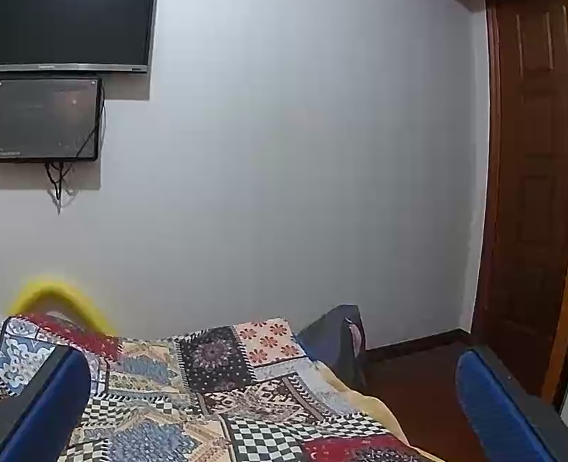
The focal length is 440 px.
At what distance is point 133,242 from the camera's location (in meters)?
1.544

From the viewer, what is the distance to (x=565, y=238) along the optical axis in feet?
5.544

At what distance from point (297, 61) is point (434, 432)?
1.581 m

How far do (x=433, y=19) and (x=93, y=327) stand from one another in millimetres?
2109

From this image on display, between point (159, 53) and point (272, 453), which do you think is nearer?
point (272, 453)

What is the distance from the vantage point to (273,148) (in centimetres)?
171.8

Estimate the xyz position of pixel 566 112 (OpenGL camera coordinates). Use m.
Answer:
(1.283, 0.528, -1.652)

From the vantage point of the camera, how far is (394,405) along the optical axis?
172.5 cm

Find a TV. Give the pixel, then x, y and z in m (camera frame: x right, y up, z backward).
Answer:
(56, 16), at (-0.777, 0.735, -1.234)

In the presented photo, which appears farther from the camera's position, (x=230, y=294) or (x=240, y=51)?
(x=230, y=294)

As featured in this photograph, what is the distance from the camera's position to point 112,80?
142.5cm

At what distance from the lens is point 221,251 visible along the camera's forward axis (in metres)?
1.690

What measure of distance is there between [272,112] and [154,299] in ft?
2.814

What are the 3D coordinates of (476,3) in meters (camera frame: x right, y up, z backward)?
(1.085, 1.262, -2.061)

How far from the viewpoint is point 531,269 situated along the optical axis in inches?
74.33

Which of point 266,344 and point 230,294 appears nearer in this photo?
point 266,344

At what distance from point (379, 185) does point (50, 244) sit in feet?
4.583

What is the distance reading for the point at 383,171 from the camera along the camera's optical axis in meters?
1.957

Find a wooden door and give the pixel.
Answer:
[531, 194]

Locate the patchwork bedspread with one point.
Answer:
(201,409)
